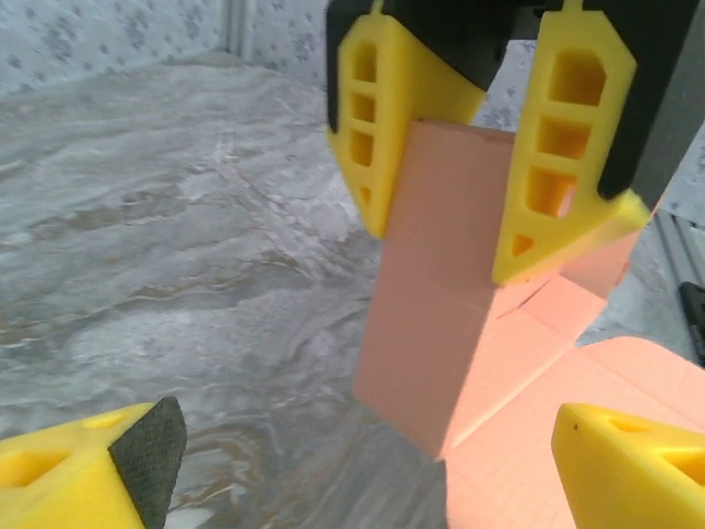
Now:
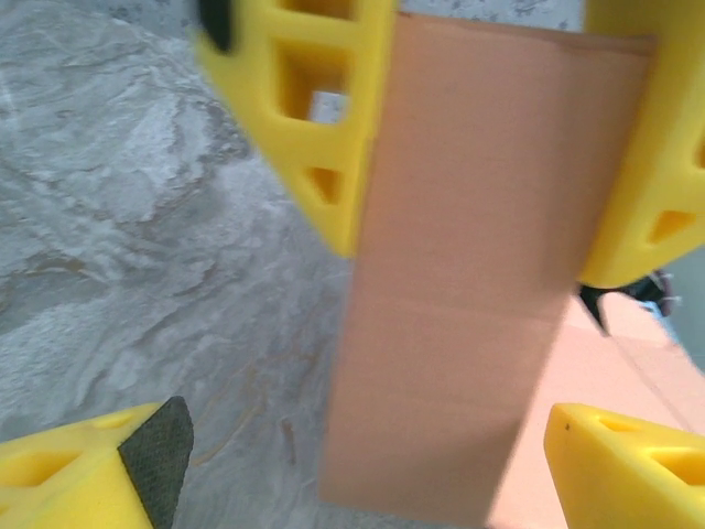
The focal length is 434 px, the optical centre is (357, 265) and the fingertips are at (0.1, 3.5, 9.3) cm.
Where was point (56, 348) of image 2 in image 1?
[277, 317]
